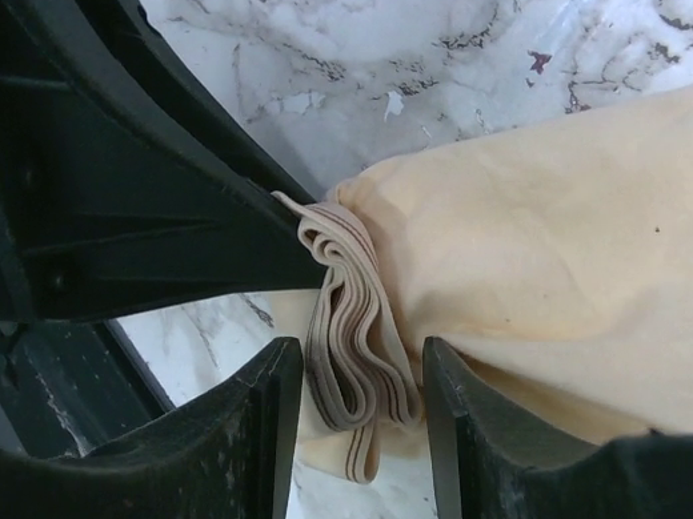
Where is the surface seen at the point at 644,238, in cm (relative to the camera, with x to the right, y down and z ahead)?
(7.0, -0.5, 11.9)

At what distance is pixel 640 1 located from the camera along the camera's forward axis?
12.6 cm

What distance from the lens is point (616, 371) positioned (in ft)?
0.40

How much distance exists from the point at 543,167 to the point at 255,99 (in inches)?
4.71

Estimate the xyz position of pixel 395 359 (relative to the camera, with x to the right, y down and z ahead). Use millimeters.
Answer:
(14, 29, 151)

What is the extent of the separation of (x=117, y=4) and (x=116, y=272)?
67 mm

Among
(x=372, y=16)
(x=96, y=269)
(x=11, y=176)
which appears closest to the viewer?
(x=11, y=176)

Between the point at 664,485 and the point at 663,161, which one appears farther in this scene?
the point at 663,161

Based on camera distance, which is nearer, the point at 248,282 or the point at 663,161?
the point at 663,161

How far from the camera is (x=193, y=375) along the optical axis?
24.3cm

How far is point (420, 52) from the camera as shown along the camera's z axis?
16.3 centimetres

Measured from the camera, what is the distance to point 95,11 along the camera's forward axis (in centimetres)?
13.3

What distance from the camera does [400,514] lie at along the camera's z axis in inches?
7.08

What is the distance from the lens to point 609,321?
0.12 metres

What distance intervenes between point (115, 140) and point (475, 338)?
101 millimetres

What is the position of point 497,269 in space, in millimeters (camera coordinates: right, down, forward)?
(40, 3, 136)

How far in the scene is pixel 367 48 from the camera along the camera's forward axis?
6.88 inches

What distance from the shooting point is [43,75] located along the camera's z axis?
0.11 meters

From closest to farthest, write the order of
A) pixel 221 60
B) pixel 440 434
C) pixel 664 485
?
1. pixel 664 485
2. pixel 440 434
3. pixel 221 60

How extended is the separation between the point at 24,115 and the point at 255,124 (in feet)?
0.33

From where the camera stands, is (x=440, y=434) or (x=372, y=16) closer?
(x=440, y=434)

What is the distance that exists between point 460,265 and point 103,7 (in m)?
0.11

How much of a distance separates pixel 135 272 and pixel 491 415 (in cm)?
10.4
